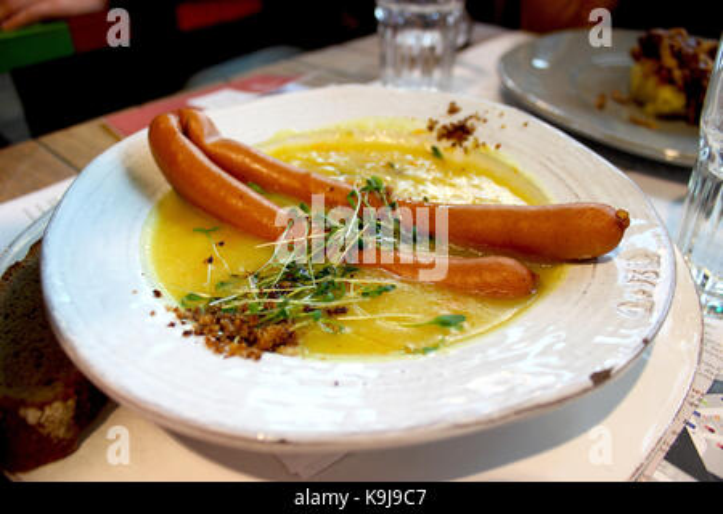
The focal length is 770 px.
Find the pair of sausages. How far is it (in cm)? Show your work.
Location: (466, 225)
Edge pixels: (153, 153), (601, 254)
Apparent size = sqrt((601 - 153)^2 + (254 - 153)^2) = 459 px
True size ≈ 21.4 cm
Distance = focal length * true size / apparent size = 770 * 21.4 / 459 = 35.9 cm
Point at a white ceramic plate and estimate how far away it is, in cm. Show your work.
Location: (351, 391)
Edge pixels: (52, 309), (669, 299)
Apparent size = sqrt((669 - 52)^2 + (309 - 299)^2) = 617 px
True size ≈ 22.6 cm
Distance = focal length * true size / apparent size = 770 * 22.6 / 617 = 28.2 cm
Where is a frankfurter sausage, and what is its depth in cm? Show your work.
Location: (461, 219)
Edge pixels: (185, 132), (616, 244)
Apparent size = sqrt((616 - 185)^2 + (244 - 132)^2) = 445 px
True size ≈ 20.0 cm
Distance = focal length * true size / apparent size = 770 * 20.0 / 445 = 34.6 cm
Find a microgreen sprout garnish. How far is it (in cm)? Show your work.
Location: (312, 273)
Edge pixels: (193, 315), (415, 235)
Apparent size = sqrt((415 - 193)^2 + (315 - 235)^2) = 236 px
True size ≈ 10.3 cm
Distance = focal length * true size / apparent size = 770 * 10.3 / 236 = 33.6 cm
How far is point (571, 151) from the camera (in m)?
0.393
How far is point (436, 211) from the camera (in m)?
0.363
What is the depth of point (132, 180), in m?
0.380
